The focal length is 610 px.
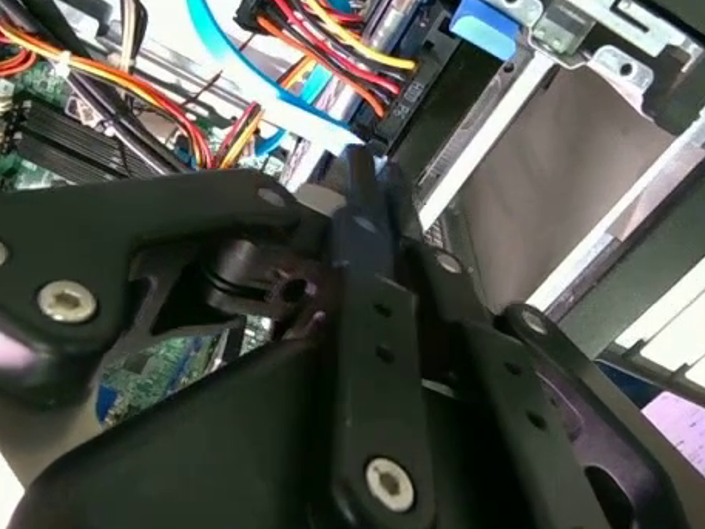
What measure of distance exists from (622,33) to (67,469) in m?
0.141

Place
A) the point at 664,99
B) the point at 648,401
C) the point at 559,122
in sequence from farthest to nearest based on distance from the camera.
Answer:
the point at 648,401 > the point at 559,122 > the point at 664,99

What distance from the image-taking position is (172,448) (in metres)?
0.068

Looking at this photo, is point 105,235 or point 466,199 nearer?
point 105,235

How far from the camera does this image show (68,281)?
0.074m

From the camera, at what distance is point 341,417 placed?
0.235 feet

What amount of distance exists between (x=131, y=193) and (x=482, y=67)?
0.339 feet

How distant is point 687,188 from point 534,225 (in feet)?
0.304

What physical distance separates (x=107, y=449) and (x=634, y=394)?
0.420 meters

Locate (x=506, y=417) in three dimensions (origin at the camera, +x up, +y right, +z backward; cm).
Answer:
(-2.0, 2.0, -8.3)

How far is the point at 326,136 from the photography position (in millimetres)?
176

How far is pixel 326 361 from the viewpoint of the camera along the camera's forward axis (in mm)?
85

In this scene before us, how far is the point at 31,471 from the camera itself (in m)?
0.064

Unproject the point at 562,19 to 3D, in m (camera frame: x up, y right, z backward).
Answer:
(0.061, 0.052, -0.151)

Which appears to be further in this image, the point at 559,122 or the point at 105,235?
the point at 559,122

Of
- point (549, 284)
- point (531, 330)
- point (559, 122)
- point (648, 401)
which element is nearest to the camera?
point (531, 330)

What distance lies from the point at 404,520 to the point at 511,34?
0.121 m

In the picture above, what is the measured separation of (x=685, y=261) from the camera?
168 mm

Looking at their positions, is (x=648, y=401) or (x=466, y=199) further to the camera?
(x=648, y=401)

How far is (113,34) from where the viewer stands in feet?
0.989

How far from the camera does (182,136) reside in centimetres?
31.1

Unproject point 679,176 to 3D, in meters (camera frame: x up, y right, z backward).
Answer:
(0.023, 0.084, -0.159)
